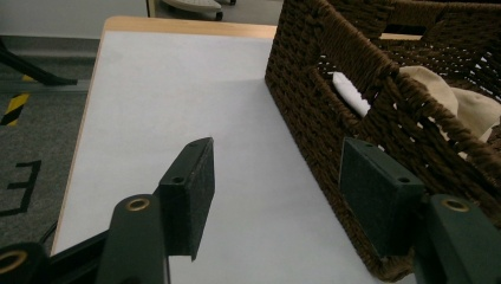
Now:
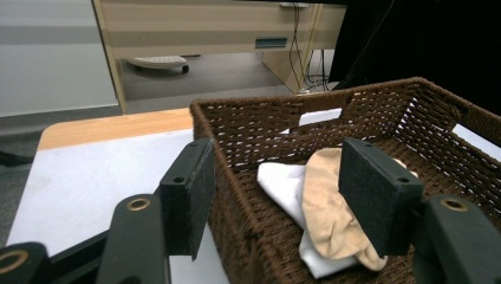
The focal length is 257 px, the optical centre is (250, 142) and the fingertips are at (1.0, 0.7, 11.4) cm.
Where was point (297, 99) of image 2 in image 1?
[390, 1]
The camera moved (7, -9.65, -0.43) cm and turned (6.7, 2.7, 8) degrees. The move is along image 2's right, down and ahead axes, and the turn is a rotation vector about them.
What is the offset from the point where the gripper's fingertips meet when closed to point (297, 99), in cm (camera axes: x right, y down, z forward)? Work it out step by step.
Same point in image 1: (390, 1)
Lens distortion: small
Without the rotation = (390, 1) rotated by (-6.7, -2.7, -8) degrees = (350, 25)
Disparity in y = 25 - 99 = -74 px
Pixels from centre = 25 - 142 = -117 px
Depth = (focal length * move down - pixels from centre * move ahead) / disparity = (257 * (-9.65) - (-117) * (-0.43)) / (-74) = (-2480.05 - 50.31) / (-74) = -2530.36 / (-74) = 34.2 cm
Right of the camera = (x - centre x) * depth / focal length = (297 - 250) * 34.2 / 257 = 6.3 cm
Down from the camera = (y - centre y) * depth / focal length = (99 - 142) * 34.2 / 257 = -5.7 cm
From the fingertips = (right, down, depth) - fingertips = (6.3, -5.7, 34.2) - (1.0, 0.7, 11.4) = (5.3, -6.4, 22.8) cm
Between the fingers? no
